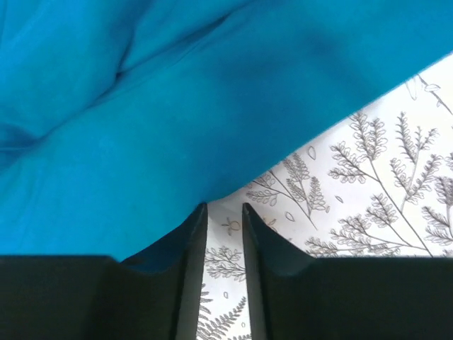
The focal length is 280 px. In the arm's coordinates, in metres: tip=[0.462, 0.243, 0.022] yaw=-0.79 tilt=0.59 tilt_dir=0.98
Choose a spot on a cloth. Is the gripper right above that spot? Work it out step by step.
Cloth: at (139, 104)
Going straight down, the gripper lands at: (225, 205)
Offset right in the picture ≈ -0.043 m
Offset up in the picture ≈ 0.054 m
Picture right, in the arm's axes = (cos(yaw), sin(yaw)) = (cos(-0.79), sin(-0.79)) = (0.704, -0.710)
Picture up, in the arm's axes = (-sin(yaw), cos(yaw)) = (0.710, 0.704)
Move = offset right × picture right + offset up × picture up = -0.043 × (0.704, -0.710) + 0.054 × (0.710, 0.704) = (0.008, 0.069) m
Target = tip + move = (0.462, 0.243) + (0.008, 0.069) = (0.470, 0.312) m
Length of the move = √(0.008² + 0.069²) = 0.069 m
Lined up (within 0.02 m)? 0.069 ≥ 0.02, so no
